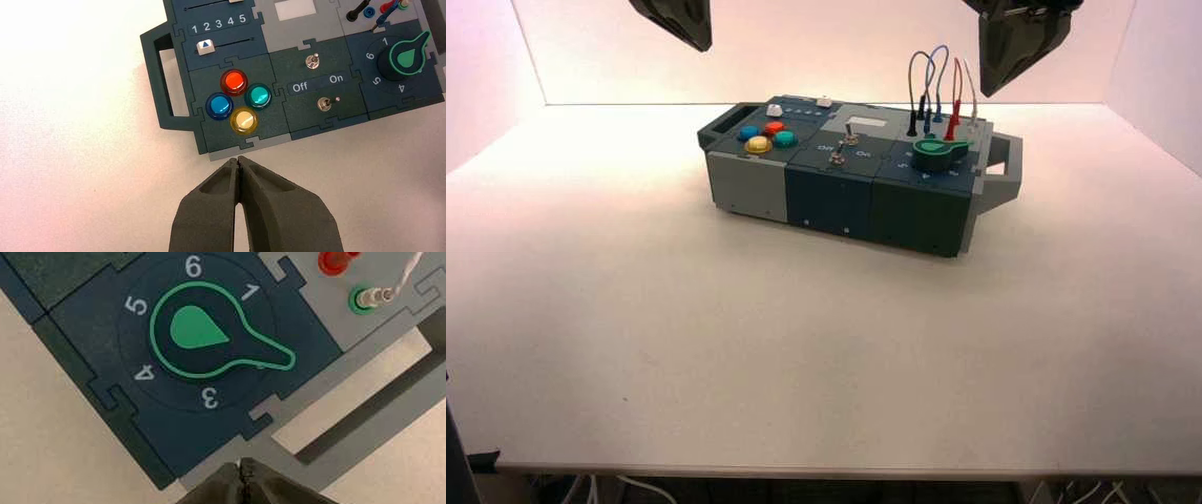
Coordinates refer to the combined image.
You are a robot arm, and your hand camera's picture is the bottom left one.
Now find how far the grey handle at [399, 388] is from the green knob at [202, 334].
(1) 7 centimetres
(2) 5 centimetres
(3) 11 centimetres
3
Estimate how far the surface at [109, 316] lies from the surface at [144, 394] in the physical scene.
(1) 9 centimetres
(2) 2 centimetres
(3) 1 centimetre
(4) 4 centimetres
4
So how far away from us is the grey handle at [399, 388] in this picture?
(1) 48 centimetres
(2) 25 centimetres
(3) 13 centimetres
2
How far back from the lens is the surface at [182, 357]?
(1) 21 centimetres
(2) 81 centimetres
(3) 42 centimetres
1
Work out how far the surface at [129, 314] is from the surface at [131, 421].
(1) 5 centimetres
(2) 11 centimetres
1
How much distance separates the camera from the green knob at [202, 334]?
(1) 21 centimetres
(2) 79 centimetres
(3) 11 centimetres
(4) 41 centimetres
1
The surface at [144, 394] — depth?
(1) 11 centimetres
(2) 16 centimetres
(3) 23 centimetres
3
